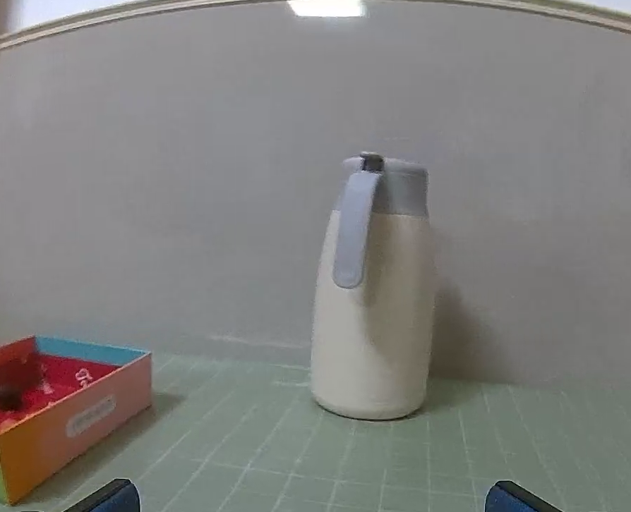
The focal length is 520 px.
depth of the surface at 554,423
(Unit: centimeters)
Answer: About 51.6cm from the camera.
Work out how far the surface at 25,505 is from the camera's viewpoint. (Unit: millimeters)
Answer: About 298mm from the camera.
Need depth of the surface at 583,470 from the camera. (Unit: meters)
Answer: About 0.400m.
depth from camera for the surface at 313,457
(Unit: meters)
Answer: The depth is 0.420m.
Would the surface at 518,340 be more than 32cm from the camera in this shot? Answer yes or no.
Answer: yes
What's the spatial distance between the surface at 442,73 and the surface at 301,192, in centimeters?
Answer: My estimate is 25.6cm.
